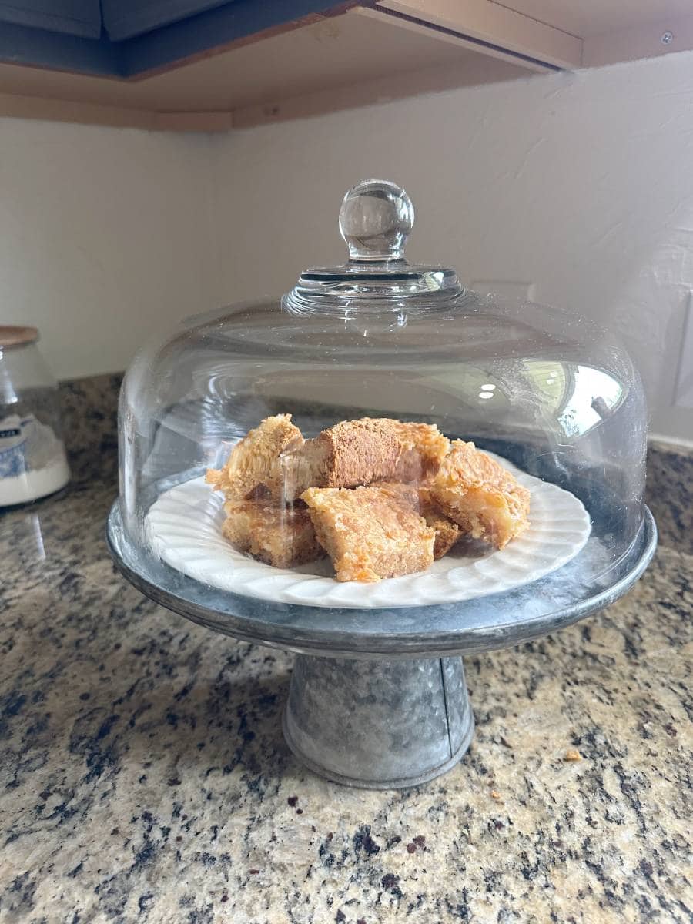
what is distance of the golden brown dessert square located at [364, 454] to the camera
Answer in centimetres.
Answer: Approximately 60.4 centimetres.
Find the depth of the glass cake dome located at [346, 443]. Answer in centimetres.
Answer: Roughly 60.1 centimetres.
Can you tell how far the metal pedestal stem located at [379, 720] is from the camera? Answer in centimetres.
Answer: It's 59.8 centimetres away.
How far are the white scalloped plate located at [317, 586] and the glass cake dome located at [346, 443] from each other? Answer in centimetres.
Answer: It's about 9.4 centimetres.
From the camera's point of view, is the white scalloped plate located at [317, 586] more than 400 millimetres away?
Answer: Yep.
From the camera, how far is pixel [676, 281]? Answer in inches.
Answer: 31.2 inches from the camera.
